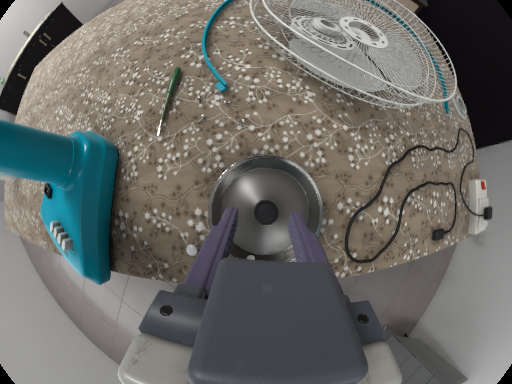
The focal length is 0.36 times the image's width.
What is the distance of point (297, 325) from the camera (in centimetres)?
2.8

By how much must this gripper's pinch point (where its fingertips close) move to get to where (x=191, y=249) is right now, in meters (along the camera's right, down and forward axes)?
(-0.096, 0.056, 0.072)

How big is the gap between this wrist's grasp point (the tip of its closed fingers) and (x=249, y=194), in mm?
99

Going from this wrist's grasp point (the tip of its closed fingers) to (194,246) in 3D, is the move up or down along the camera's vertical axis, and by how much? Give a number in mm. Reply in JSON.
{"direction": "down", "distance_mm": 52}

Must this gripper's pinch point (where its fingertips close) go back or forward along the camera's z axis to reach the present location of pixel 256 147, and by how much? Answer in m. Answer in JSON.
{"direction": "forward", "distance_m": 0.110}

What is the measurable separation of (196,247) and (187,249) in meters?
0.01

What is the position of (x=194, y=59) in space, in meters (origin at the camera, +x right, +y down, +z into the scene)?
(-0.121, -0.260, 0.287)

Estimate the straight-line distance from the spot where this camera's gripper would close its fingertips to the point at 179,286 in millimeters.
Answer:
108

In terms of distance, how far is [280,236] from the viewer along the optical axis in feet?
0.85

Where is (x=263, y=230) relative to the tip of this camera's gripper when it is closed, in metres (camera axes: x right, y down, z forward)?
(0.004, 0.031, 0.093)

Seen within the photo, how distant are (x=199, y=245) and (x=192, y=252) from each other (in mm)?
26

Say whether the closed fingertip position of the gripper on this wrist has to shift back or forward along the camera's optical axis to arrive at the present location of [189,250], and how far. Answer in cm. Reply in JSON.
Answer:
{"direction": "forward", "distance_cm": 7.2}

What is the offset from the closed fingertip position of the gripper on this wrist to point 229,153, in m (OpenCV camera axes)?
(-0.047, -0.082, 0.110)

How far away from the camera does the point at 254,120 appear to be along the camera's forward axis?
27.9 cm

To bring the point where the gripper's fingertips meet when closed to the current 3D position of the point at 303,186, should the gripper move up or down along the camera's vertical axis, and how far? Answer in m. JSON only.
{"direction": "up", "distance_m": 0.032}

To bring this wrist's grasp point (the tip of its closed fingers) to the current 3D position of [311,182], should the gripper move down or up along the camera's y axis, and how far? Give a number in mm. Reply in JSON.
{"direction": "up", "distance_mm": 36}

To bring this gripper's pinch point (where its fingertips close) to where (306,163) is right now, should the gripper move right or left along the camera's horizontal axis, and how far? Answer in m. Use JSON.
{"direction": "right", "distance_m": 0.070}

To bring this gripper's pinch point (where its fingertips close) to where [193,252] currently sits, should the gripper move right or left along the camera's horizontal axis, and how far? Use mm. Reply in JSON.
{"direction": "left", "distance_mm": 94}

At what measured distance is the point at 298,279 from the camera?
41 millimetres
